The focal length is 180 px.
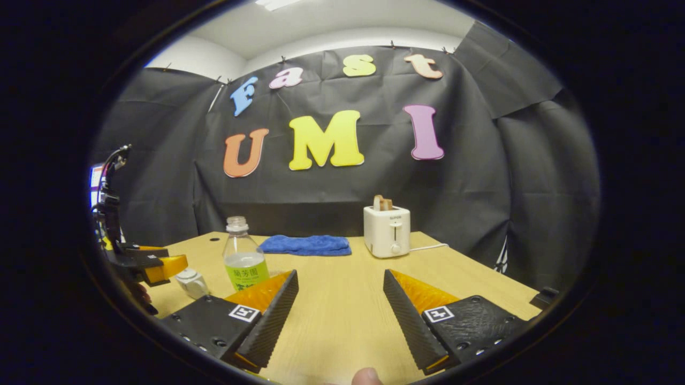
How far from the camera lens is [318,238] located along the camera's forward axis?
0.693 meters

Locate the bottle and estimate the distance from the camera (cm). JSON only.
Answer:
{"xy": [243, 262], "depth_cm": 18.1}

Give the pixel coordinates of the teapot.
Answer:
(190, 282)

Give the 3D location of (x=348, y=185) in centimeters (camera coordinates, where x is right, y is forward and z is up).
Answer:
(1.9, 76.9, 5.9)

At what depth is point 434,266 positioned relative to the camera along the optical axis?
0.411 meters

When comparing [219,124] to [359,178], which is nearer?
[359,178]

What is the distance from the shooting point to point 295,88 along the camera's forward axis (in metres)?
0.855

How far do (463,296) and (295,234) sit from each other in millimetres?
762

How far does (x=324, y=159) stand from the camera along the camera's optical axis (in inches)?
31.20

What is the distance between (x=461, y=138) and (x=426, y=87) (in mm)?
395

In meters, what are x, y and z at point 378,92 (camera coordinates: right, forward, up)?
(0.189, 0.775, 0.654)

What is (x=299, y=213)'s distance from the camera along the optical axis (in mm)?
794

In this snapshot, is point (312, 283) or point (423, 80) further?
point (423, 80)

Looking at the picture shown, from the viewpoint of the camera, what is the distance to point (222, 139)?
915 mm

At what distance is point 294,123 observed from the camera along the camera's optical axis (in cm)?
83.4

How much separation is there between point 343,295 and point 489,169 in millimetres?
862

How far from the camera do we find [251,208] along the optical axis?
0.836m

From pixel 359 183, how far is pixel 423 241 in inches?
15.71

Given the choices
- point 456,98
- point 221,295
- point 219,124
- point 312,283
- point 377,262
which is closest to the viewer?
point 221,295
